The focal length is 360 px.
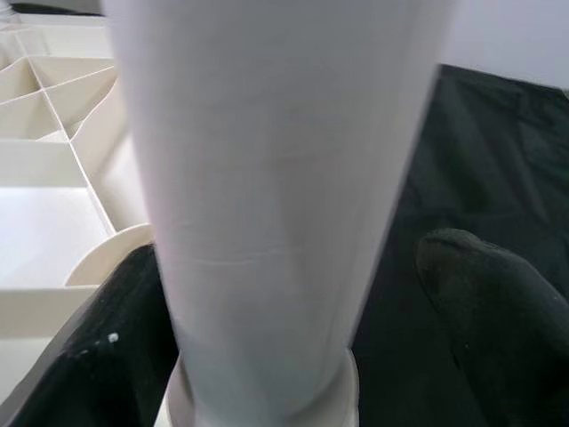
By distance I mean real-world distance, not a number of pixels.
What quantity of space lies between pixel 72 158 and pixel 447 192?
26.1cm

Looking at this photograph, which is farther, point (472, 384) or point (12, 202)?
point (12, 202)

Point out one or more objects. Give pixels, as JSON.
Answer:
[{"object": "leg", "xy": [266, 195]}]

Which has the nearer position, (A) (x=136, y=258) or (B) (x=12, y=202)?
(A) (x=136, y=258)

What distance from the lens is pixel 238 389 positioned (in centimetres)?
6.4

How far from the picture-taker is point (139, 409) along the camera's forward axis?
62 mm

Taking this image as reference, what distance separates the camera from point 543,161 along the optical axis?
285 mm

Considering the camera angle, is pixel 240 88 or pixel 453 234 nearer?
pixel 240 88

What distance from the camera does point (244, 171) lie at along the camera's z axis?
4.6 cm

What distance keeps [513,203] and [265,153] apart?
25.0 centimetres

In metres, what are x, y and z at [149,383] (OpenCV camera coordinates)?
(-0.024, 0.031, 0.064)

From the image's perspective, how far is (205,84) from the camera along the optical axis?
0.041 meters

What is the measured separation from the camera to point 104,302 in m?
0.062

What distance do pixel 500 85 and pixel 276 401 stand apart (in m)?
0.429

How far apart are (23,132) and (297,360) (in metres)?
0.316

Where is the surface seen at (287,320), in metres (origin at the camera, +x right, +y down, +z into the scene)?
(0.000, 0.017, 0.056)

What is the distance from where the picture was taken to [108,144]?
275mm

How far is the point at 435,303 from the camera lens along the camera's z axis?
88 mm
